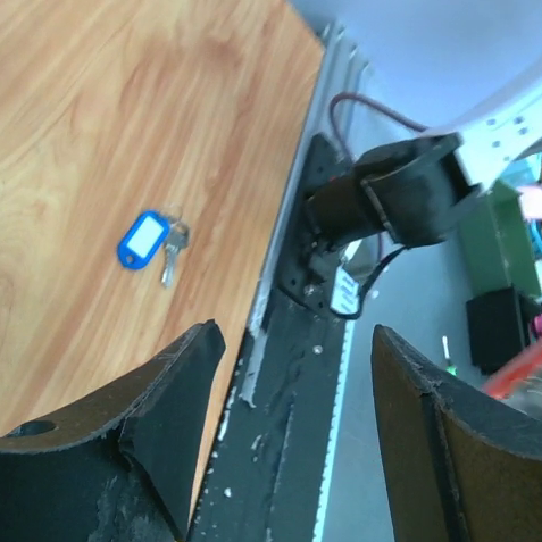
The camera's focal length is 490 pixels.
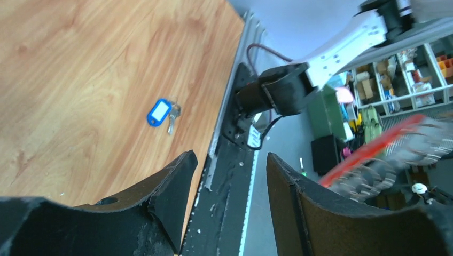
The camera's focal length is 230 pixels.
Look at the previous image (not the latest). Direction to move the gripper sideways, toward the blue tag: left.
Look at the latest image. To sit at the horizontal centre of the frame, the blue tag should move right.
